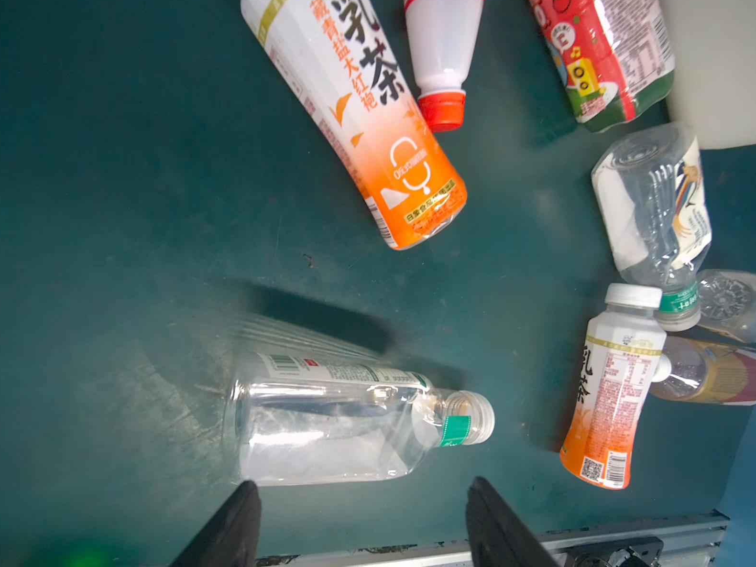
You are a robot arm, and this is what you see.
Left or right: which direction should I push the orange-and-white bottle at x=624, y=341 to close its gap with the photo's centre line?
Left.
In the camera's view, shifting the gripper which way, right or left, would widen the sideways gap to the white red-capped bottle at x=443, y=16?
Left.
If the photo were cut along a vertical line running between the white red-capped bottle at x=443, y=16 and the orange-and-white bottle at x=624, y=341, which piece would hold the white red-capped bottle at x=443, y=16, the left or right one?
Left.
Rotate this image 180 degrees: would the white red-capped bottle at x=443, y=16 then appear higher than the orange-and-white bottle at x=624, y=341?
No.
If you moved straight from the lens to each object at the same pace, which trip, to the white red-capped bottle at x=443, y=16 or the orange-and-white bottle at x=624, y=341, would be slower?
The orange-and-white bottle.
